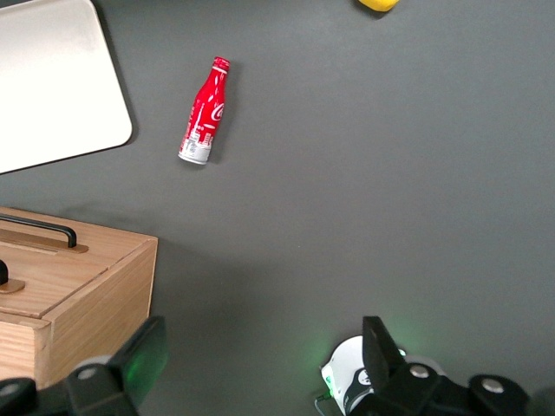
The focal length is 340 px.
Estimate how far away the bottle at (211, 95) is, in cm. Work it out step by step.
Actual size ~ 18.7 cm
Endpoints: (190, 161), (224, 58)
Size in the image = sqrt((224 - 190)**2 + (161 - 58)**2) = 108 px
Distance = focal length * actual size / size in the image = 340 * 18.7 / 108 = 58.9 cm
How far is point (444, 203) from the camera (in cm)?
64.7
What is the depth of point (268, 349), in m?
0.713
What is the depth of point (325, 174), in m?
0.642
